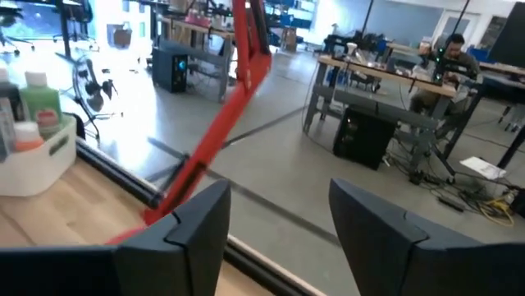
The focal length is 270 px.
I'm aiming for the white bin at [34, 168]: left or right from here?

Left, I think.

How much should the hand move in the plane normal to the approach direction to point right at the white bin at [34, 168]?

Shift 13.4 in left and 4.3 in down.

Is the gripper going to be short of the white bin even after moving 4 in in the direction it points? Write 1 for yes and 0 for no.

1

